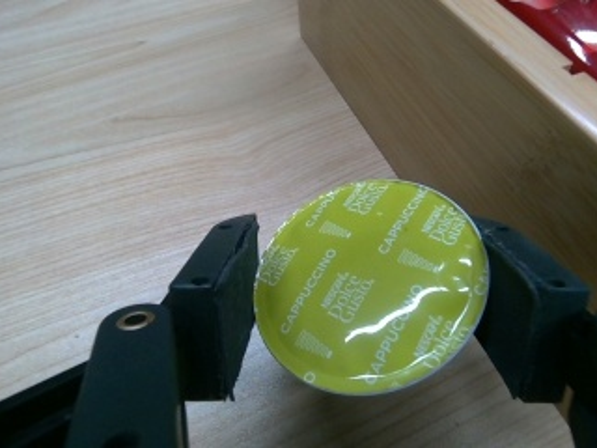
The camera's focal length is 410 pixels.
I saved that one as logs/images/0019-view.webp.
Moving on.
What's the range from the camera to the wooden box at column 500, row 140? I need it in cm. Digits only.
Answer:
10.0
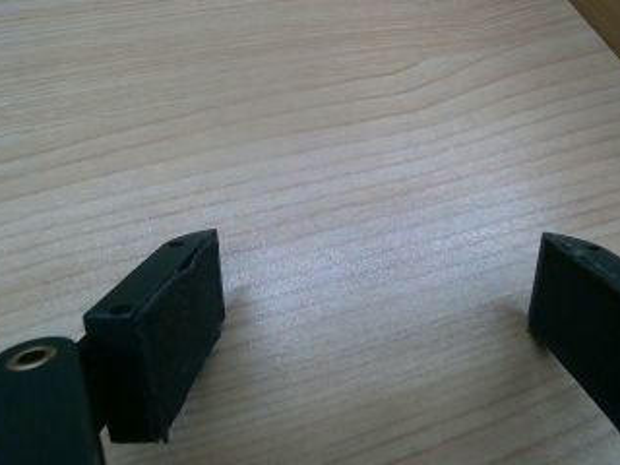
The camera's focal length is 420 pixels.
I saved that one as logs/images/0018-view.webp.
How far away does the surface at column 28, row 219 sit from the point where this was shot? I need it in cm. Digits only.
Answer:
12.2
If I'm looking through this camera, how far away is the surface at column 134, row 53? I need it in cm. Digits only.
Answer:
15.4
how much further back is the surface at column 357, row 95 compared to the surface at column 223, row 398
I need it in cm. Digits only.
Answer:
4.4
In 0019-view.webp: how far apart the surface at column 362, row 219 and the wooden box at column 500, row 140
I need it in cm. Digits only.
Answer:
4.5
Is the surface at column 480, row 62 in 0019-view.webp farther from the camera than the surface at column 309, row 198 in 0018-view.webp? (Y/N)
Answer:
N
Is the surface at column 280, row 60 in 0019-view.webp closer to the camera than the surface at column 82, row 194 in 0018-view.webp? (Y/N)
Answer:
N
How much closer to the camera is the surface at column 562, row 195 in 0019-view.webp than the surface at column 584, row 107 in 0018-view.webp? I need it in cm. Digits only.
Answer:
4.7
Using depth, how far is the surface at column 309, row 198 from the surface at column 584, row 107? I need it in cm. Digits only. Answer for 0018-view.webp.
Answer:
9.8
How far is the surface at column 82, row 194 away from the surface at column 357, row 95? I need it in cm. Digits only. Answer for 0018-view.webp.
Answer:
9.0
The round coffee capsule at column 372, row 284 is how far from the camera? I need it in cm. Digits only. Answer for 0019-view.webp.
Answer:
7.7
